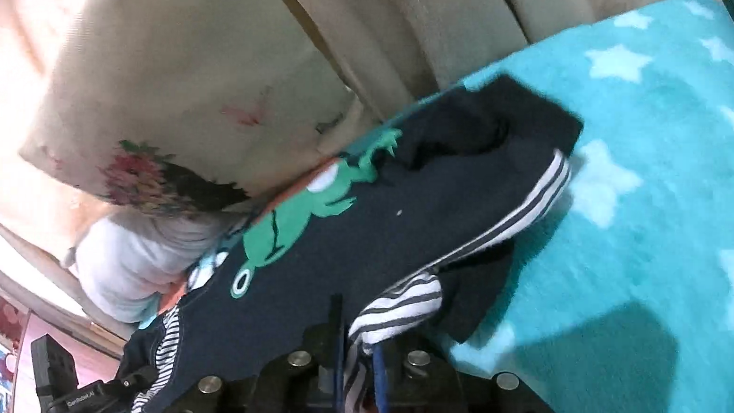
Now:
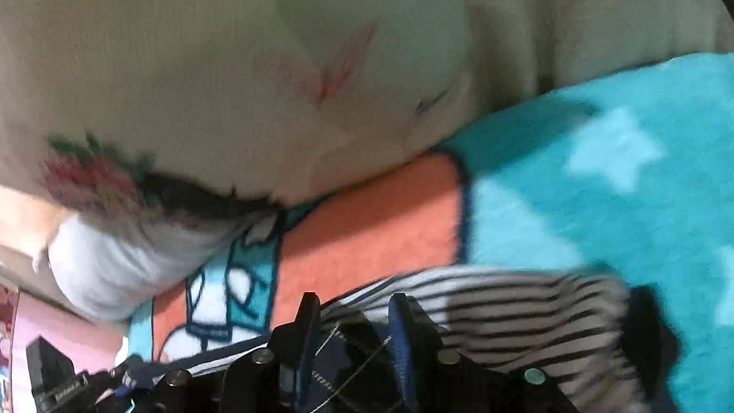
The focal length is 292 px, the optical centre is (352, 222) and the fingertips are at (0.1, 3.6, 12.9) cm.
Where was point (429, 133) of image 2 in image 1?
[334, 142]
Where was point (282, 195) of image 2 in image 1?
[243, 187]
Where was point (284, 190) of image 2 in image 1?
[244, 183]
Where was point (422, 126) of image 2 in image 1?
[327, 138]
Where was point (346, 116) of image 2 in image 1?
[272, 134]
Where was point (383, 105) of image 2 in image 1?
[294, 127]
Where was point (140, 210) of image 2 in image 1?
[162, 194]
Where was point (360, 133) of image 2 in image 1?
[284, 145]
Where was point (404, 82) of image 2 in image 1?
[303, 113]
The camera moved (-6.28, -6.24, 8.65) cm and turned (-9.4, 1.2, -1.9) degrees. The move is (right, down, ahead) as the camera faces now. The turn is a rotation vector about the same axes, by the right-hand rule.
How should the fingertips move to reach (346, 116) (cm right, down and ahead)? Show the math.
Same point in image 1: (272, 134)
Lens distortion: too large to triangulate
Depth ≈ 11.5 cm
Right of the camera ≈ -0.2 cm
Down from the camera ≈ -4.4 cm
Offset = (right, down, depth) − fingertips = (-0.2, -4.4, 11.5) − (0.1, 3.6, 12.9) = (-0.3, -8.0, -1.4) cm
Between the fingers? no
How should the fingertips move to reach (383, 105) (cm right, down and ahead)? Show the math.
Same point in image 1: (294, 127)
Lens distortion: too large to triangulate
Depth ≈ 11.8 cm
Right of the camera ≈ 1.4 cm
Down from the camera ≈ -5.0 cm
Offset = (right, down, depth) − fingertips = (1.4, -5.0, 11.8) − (0.1, 3.6, 12.9) = (1.3, -8.6, -1.1) cm
Between the fingers? no
